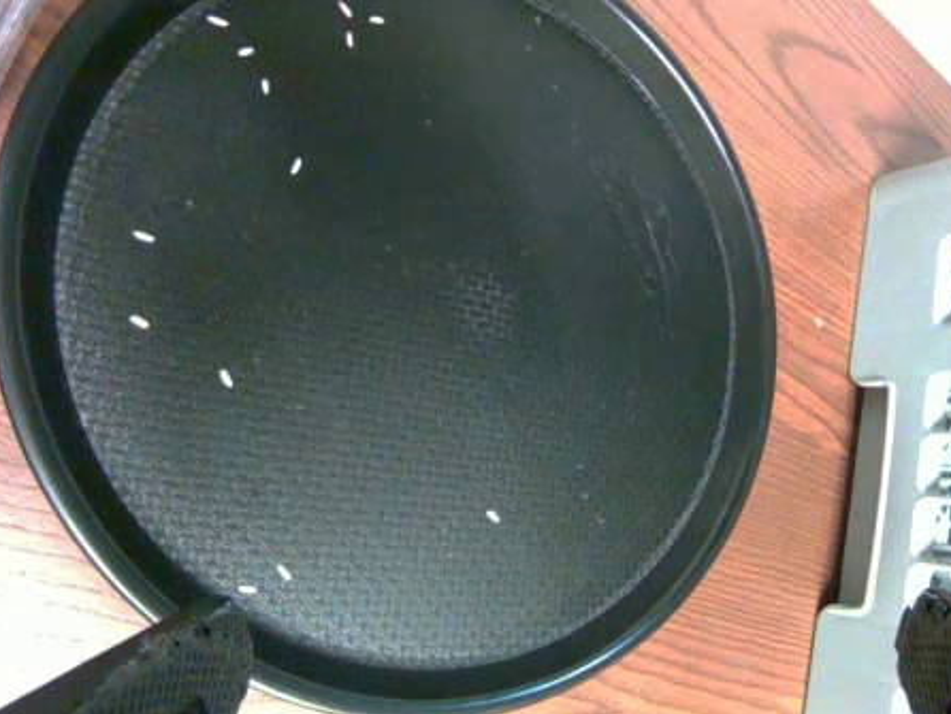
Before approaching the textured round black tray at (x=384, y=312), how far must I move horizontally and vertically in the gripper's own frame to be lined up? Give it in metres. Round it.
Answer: 0.08m to the left / 0.03m down
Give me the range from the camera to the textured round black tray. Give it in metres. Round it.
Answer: 0.30m
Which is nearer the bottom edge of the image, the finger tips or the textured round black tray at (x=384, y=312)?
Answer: the finger tips
